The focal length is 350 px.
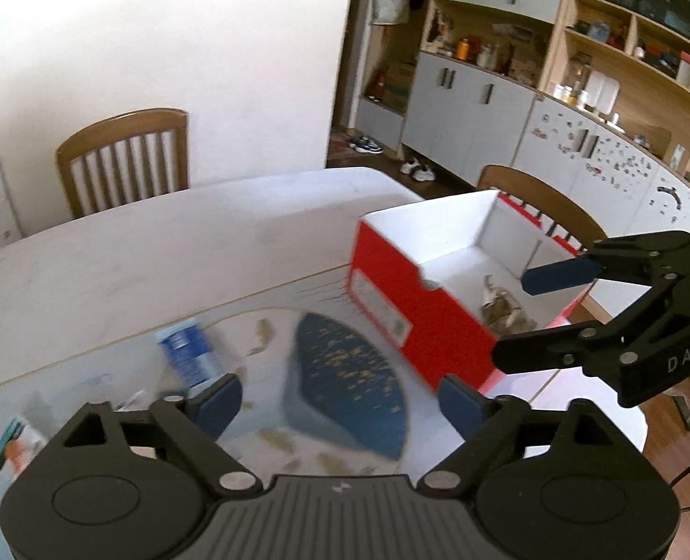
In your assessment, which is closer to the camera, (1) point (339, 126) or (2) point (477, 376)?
(2) point (477, 376)

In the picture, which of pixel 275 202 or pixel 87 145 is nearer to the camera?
pixel 275 202

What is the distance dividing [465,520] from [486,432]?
35 mm

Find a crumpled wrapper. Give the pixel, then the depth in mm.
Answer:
(502, 306), 410 mm

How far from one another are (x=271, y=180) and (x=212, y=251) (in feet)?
0.77

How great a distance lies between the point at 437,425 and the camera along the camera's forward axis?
31.8 cm

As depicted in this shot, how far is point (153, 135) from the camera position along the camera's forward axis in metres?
0.97

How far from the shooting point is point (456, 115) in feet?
7.04

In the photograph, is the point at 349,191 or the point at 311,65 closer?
the point at 349,191

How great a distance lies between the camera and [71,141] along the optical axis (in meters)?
0.72

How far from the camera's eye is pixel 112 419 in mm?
72

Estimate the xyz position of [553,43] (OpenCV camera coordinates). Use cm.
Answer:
(119.6, -137.5, 138.5)

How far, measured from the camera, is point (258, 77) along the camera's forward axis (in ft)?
3.52

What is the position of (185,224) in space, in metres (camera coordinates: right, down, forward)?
(-0.247, -0.088, 0.500)

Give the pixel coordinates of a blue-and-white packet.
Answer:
[188,358]

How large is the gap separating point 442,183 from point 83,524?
2.77m

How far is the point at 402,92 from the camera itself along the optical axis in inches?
98.67

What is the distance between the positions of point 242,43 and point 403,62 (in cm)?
194.6

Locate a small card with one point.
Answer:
(14, 444)

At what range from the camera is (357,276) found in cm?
40.8
